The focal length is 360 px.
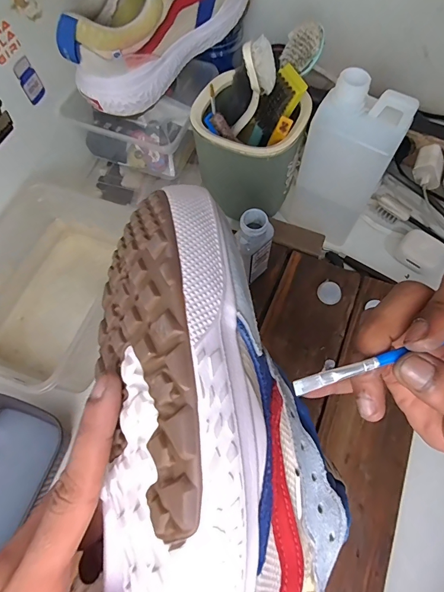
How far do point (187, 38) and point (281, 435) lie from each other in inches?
17.78

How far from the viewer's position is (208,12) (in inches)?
16.52

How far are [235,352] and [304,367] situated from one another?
0.28 metres

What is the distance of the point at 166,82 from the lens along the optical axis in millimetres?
431

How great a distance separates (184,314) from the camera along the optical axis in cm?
12.3

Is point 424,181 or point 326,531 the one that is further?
point 424,181

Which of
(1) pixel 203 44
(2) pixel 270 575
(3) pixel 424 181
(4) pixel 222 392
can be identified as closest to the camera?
(4) pixel 222 392

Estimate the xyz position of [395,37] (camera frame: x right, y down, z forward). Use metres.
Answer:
(0.259, -0.384, 0.510)

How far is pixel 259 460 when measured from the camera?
0.437ft

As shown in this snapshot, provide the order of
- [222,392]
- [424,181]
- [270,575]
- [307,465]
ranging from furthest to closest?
[424,181], [307,465], [270,575], [222,392]

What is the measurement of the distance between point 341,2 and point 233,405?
0.61m

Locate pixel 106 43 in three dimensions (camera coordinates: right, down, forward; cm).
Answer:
(-11.6, -25.7, 36.3)

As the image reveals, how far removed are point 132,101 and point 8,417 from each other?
0.38m

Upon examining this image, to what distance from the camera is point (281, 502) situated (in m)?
0.16

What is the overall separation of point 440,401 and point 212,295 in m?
0.11

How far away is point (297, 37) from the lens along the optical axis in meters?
0.37

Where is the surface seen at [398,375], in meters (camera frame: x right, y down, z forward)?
(0.082, 0.036, 0.166)

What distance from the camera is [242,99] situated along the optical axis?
407 mm

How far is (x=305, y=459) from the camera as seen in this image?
181mm

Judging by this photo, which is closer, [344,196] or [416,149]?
[344,196]

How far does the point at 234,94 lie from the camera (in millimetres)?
412

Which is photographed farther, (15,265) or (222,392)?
(15,265)

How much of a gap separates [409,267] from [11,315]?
504 millimetres
